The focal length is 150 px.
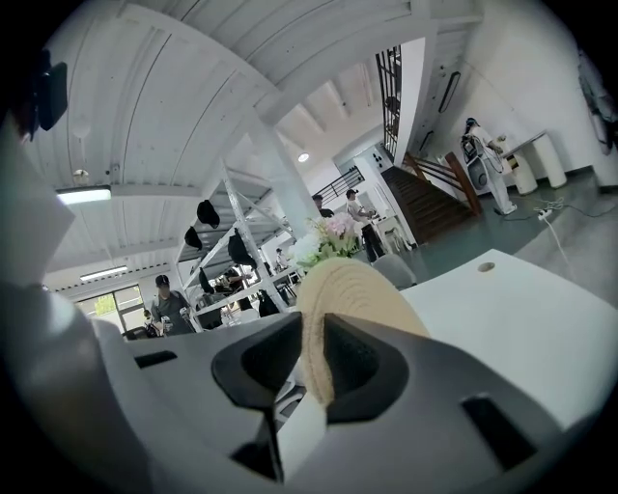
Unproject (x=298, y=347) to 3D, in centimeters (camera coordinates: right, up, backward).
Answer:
(-1.1, -8.0, -9.8)

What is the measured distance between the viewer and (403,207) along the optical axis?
7.818 ft

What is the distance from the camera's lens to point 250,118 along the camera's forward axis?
1.278 metres

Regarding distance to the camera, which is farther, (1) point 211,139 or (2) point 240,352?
(1) point 211,139

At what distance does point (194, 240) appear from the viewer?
1165 mm

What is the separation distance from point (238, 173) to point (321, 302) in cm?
126.0

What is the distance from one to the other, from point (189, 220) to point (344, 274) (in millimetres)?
3423

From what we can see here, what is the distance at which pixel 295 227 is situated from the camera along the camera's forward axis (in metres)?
1.214

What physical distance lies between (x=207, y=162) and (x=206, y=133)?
0.491m

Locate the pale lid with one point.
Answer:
(351, 289)

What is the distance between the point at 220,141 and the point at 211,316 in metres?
2.767

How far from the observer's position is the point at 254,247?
0.843 meters

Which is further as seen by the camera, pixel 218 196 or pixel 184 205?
pixel 184 205

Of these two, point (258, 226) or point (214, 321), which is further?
point (214, 321)

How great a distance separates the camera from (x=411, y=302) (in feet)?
1.305

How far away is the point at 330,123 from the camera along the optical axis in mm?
4930

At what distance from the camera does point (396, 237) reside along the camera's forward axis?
264.8 centimetres

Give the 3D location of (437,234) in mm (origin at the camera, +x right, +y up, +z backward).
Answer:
(2403, 174, -2305)
